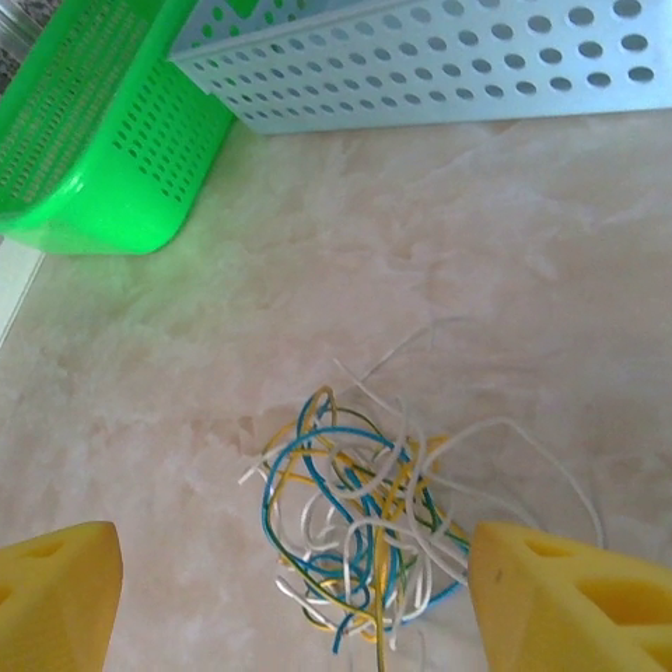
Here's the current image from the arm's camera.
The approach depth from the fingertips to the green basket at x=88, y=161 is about 25.9 cm.
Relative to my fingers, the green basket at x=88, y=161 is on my left.
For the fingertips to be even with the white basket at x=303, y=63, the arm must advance 25.4 cm.
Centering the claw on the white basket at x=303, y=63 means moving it 0.6 cm to the right and 7.9 cm up.
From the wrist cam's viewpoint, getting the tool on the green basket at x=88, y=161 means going up.
